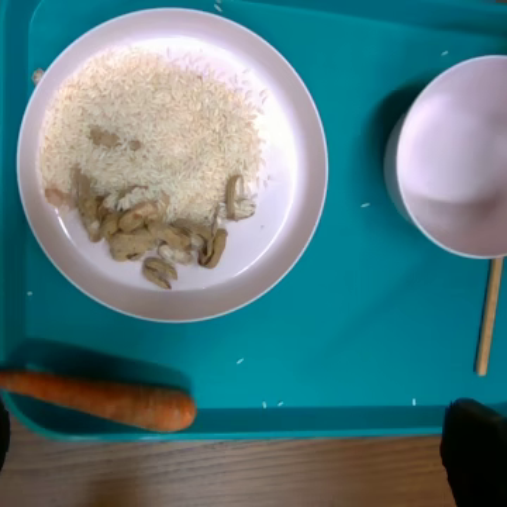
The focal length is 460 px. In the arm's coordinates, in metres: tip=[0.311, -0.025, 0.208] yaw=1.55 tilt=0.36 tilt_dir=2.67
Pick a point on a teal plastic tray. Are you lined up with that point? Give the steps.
Teal plastic tray: at (345, 351)
Going straight down, the gripper lands at: (175, 266)
Gap right in the image ≈ 0.122 m
Gap up in the image ≈ -0.066 m
Image right, in the arm's axes = (cos(yaw), sin(yaw)) = (cos(1.55), sin(1.55)) = (0.021, 1.000)
Image up, in the arm's axes = (-sin(yaw), cos(yaw)) = (-1.000, 0.021)
Move = gap right × image right + gap up × image up = 0.122 × (0.021, 1.000) + (-0.066) × (-1.000, 0.021) = (0.069, 0.121) m
New position = tip + move = (0.311, -0.025) + (0.069, 0.121) = (0.380, 0.096) m
Distance to move = √(0.069² + 0.121²) = 0.139 m
Lined up (within 0.02 m)? 0.139 ≥ 0.02, so no
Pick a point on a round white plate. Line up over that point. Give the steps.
Round white plate: at (176, 33)
Going straight down, the gripper lands at: (175, 266)
Gap right in the image ≈ 0.002 m
Gap up in the image ≈ 0.140 m
Image right, in the arm's axes = (cos(yaw), sin(yaw)) = (cos(1.55), sin(1.55)) = (0.021, 1.000)
Image up, in the arm's axes = (-sin(yaw), cos(yaw)) = (-1.000, 0.021)
Move = gap right × image right + gap up × image up = 0.002 × (0.021, 1.000) + 0.140 × (-1.000, 0.021) = (-0.140, 0.005) m
New position = tip + move = (0.311, -0.025) + (-0.140, 0.005) = (0.171, -0.020) m
Distance to move = √((-0.140)² + 0.005²) = 0.140 m
Lined up to begin with (within 0.02 m)? 0.140 ≥ 0.02, so no
